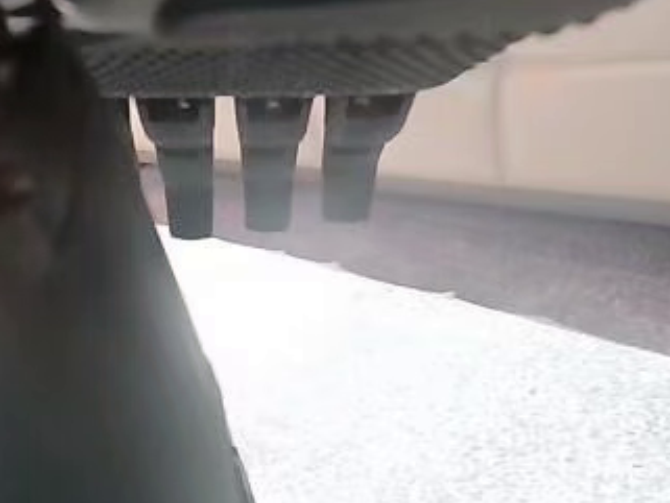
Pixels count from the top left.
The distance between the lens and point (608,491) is 506mm.
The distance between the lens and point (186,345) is 72mm.
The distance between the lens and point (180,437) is 71mm.
